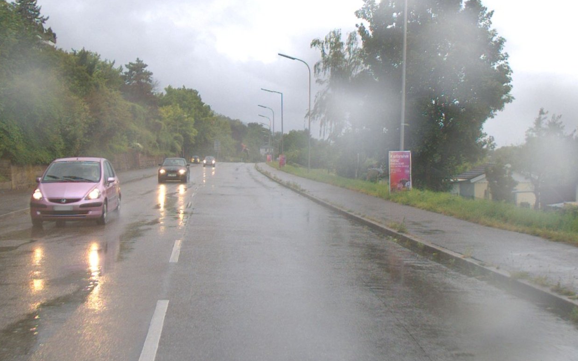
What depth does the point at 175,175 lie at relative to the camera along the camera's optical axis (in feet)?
146

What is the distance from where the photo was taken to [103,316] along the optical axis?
7302mm

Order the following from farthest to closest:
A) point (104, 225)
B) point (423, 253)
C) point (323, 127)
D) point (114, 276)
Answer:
point (323, 127)
point (104, 225)
point (423, 253)
point (114, 276)

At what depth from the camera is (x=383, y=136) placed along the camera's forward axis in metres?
43.5

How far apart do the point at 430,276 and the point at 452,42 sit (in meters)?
32.8

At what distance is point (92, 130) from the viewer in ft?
143

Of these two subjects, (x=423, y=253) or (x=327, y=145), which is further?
(x=327, y=145)

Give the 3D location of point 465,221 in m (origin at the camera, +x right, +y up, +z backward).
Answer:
(4.13, -0.90, -18.09)

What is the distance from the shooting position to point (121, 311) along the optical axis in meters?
7.44

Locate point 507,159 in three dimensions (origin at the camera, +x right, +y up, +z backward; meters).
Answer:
(11.18, 1.05, -39.46)

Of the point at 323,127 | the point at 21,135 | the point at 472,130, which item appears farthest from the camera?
the point at 323,127

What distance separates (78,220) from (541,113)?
27784 mm

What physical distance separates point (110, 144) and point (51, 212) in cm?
3837

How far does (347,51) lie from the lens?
79127 millimetres

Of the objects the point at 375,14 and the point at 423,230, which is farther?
the point at 375,14

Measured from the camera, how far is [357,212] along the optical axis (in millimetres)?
21104

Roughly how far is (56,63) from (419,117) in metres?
22.0

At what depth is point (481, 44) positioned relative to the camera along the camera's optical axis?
42.0 m

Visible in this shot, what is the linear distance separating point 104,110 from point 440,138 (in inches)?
779

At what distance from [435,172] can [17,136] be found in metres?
25.0

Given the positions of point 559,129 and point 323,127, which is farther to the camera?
point 323,127

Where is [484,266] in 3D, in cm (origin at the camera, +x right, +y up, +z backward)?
(275, -116, -1092)

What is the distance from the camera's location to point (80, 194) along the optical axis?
17.0 meters
